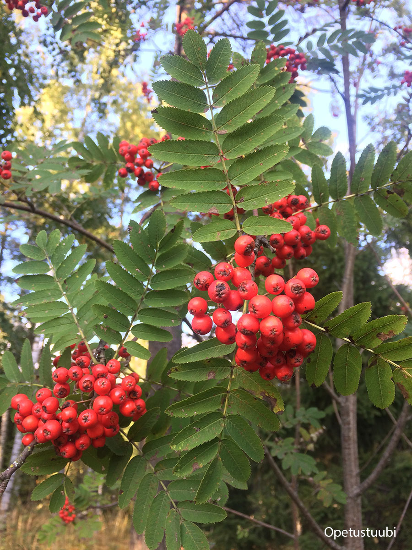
I'm trying to tell which is farther from the camera, the cluster of red berries at (260, 316) or the surface at (70, 282).
surface at (70, 282)
I'm trying to tell which is farther from the camera, the surface at (135, 272) or the green leaflet at (186, 151).
surface at (135, 272)
I'm trying to tell which is farther from the camera, the surface at (62, 277) or the surface at (217, 65).
surface at (62, 277)
